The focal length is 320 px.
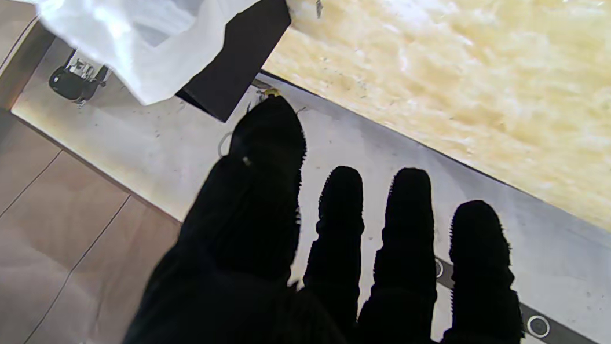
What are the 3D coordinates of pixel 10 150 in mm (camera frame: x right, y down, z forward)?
(-651, -47, 688)

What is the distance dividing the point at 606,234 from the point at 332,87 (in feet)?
1.538

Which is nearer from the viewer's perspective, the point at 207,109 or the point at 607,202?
the point at 207,109

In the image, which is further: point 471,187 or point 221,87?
point 471,187

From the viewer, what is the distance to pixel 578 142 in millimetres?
294

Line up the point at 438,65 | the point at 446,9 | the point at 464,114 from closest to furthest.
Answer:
the point at 446,9, the point at 438,65, the point at 464,114

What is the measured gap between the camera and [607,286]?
0.480 m

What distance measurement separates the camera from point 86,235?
56.7 centimetres

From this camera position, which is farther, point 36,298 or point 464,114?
point 36,298

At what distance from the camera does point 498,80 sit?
278 millimetres

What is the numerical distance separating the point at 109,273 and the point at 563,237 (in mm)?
751

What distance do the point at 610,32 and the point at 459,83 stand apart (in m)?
0.129

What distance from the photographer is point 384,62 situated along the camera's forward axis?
1.147ft

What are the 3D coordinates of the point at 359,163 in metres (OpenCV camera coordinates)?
(0.096, -0.016, 0.560)

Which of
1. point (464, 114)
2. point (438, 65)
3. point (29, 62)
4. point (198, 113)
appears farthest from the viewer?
point (29, 62)

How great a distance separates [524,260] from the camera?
50.8cm

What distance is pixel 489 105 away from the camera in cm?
31.8

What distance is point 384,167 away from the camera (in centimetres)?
55.5

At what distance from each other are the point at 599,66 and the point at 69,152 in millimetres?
833

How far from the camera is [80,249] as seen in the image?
1.832 feet

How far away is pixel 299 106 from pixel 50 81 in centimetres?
61.7

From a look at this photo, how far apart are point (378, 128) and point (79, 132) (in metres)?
0.631

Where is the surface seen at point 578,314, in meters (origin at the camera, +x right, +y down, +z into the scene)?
(0.420, 0.220, 0.480)
